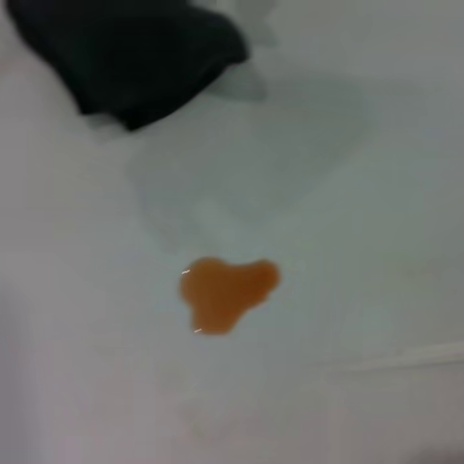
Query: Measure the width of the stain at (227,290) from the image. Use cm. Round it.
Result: About 4cm.
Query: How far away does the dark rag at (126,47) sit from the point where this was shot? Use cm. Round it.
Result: About 29cm.
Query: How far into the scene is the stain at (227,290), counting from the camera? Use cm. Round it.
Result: About 27cm.
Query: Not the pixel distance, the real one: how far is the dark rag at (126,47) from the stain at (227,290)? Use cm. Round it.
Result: About 13cm.
